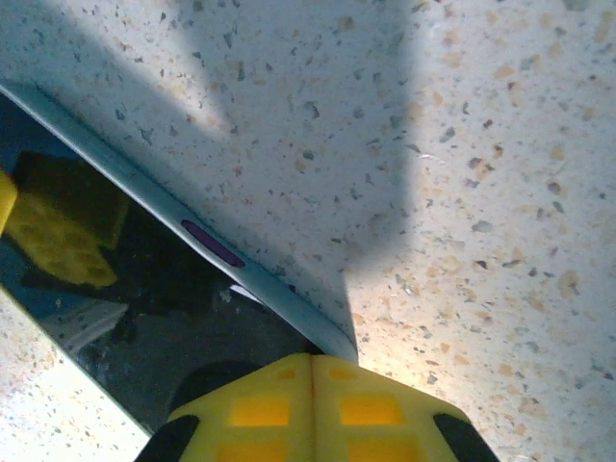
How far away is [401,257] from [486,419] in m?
0.043

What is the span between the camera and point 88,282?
0.417 ft

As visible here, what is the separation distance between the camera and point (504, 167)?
0.075 m

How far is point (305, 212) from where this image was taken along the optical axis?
9.5 cm

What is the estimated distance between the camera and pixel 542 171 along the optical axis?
7.3 centimetres

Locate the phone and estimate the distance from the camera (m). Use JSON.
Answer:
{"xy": [143, 318], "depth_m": 0.121}

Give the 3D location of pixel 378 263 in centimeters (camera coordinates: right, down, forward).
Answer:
(1.7, 0.7, 9.0)

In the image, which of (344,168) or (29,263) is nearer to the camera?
(344,168)

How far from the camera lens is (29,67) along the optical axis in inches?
4.93

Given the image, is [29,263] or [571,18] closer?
[571,18]

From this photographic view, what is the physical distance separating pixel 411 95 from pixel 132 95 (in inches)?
3.17

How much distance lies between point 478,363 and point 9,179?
0.496 ft

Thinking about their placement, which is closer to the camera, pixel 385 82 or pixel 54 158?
pixel 385 82

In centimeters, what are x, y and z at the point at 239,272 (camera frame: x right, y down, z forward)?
(-1.9, 1.0, 10.0)

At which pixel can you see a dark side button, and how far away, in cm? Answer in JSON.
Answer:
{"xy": [213, 244], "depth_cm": 10.4}

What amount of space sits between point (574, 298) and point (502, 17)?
5.7 cm

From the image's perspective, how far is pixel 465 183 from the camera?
0.259ft

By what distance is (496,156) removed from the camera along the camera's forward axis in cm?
7.6

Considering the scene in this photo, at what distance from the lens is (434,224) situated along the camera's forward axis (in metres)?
0.083
